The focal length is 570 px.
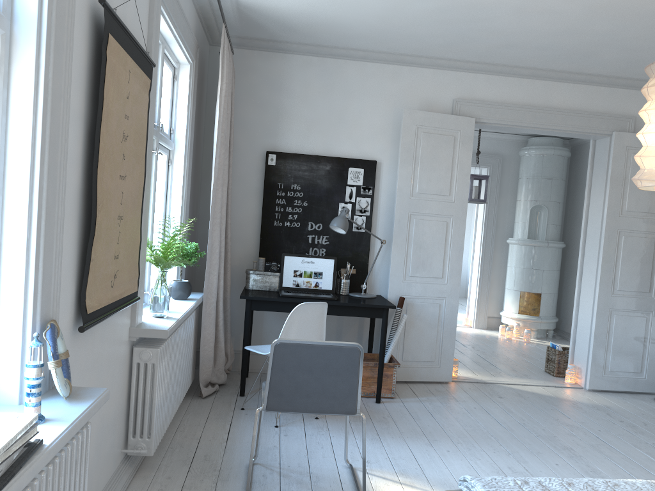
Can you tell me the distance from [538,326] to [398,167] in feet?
13.2

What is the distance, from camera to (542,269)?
7.63 m

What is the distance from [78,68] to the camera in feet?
6.03

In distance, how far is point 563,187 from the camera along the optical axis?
773 cm

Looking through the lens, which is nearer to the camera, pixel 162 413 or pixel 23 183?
pixel 23 183

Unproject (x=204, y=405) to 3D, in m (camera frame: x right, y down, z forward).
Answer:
(-0.86, 1.04, 3.97)

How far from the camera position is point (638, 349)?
5.16 metres

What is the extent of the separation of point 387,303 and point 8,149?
10.5ft

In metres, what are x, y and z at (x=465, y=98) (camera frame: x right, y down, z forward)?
(1.22, -1.39, 4.98)

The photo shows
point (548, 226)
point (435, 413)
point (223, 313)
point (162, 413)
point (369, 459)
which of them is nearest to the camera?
point (162, 413)

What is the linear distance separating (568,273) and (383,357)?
4.81m

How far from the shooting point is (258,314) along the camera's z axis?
16.2 feet

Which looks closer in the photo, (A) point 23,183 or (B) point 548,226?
(A) point 23,183

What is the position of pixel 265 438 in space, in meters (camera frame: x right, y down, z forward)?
(-0.37, 1.11, 3.44)

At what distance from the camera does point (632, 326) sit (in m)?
5.15

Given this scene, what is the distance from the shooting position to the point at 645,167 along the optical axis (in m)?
2.45

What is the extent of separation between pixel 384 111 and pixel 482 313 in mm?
4257

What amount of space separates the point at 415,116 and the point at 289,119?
1070mm

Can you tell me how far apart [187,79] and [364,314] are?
2099 mm

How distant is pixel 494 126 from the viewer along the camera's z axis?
5047 millimetres

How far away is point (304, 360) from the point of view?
101 inches

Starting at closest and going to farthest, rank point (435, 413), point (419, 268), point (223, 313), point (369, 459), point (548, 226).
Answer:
point (369, 459) < point (435, 413) < point (223, 313) < point (419, 268) < point (548, 226)

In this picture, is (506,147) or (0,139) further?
(506,147)
